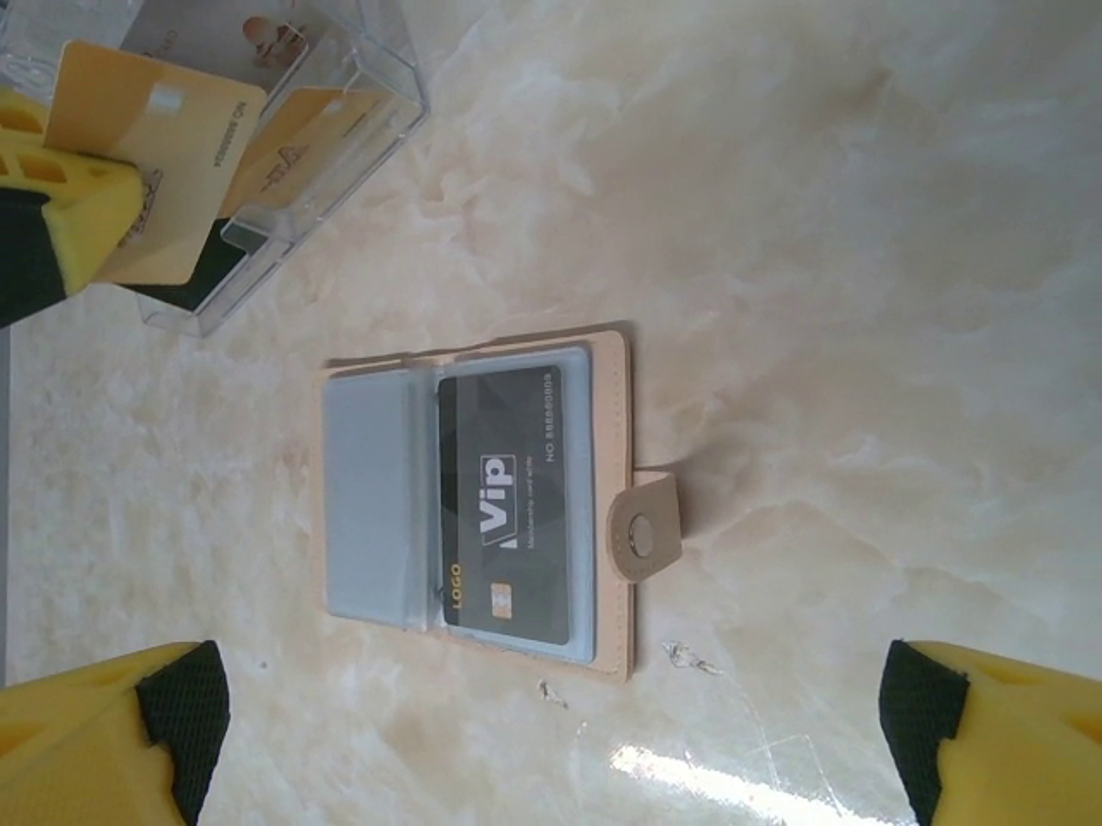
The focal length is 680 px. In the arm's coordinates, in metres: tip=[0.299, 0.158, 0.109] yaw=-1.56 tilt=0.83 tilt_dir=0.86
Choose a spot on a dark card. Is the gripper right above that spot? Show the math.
Dark card: at (519, 499)
Spot straight below the gripper: (802, 578)
Error right in the image ≈ -0.086 m
Error up in the image ≈ 0.017 m
Image right, in the arm's axes = (cos(yaw), sin(yaw)) = (cos(-1.56), sin(-1.56)) = (0.011, -1.000)
Image up, in the arm's axes = (-sin(yaw), cos(yaw)) = (1.000, 0.011)
Move = error right * image right + error up * image up = -0.086 * (0.011, -1.000) + 0.017 * (1.000, 0.011) = (0.016, 0.086) m
New position = tip + move = (0.299, 0.158) + (0.016, 0.086) = (0.315, 0.244) m
Length of the move = sqrt(0.016^2 + 0.086^2) = 0.087 m
Lined up (within 0.02 m)? 0.087 >= 0.02, so no
